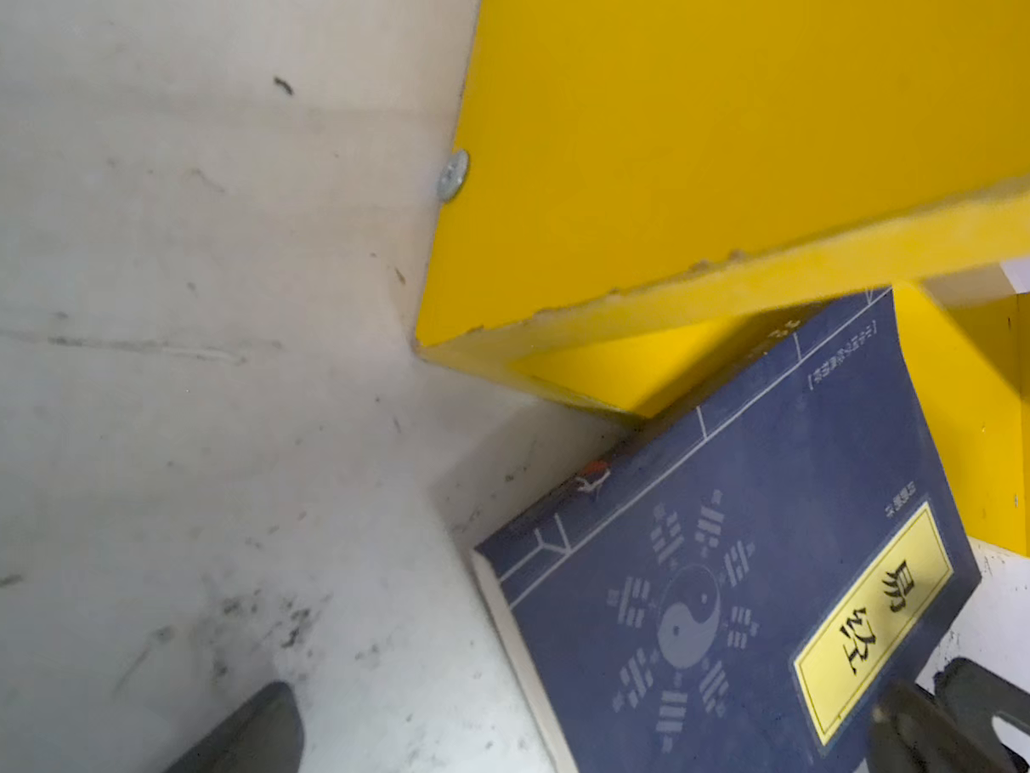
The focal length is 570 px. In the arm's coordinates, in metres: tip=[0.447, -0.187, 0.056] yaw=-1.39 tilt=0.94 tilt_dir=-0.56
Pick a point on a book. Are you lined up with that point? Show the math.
Book: at (744, 571)
Spot straight below the gripper: (465, 676)
Gap right in the image ~ 0.078 m
Gap up in the image ~ 0.015 m
Image right, in the arm's axes = (cos(yaw), sin(yaw)) = (cos(-1.39), sin(-1.39)) = (0.180, -0.984)
Image up, in the arm's axes = (-sin(yaw), cos(yaw)) = (0.984, 0.180)
Move = gap right * image right + gap up * image up = 0.078 * (0.180, -0.984) + 0.015 * (0.984, 0.180) = (0.029, -0.074) m
Goal = tip + move = (0.447, -0.187) + (0.029, -0.074) = (0.476, -0.261) m
Length of the move = sqrt(0.029**2 + (-0.074)**2) = 0.079 m
Lined up (within 0.02 m)? 0.079 >= 0.02, so no
